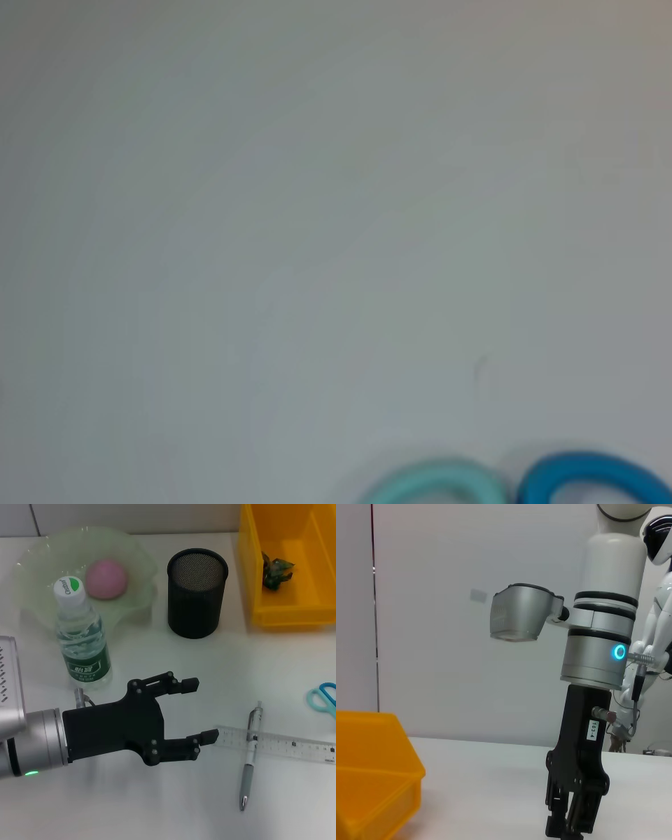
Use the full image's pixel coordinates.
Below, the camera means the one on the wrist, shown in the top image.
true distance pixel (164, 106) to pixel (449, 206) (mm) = 48
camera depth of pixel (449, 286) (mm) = 211
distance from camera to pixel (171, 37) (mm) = 222
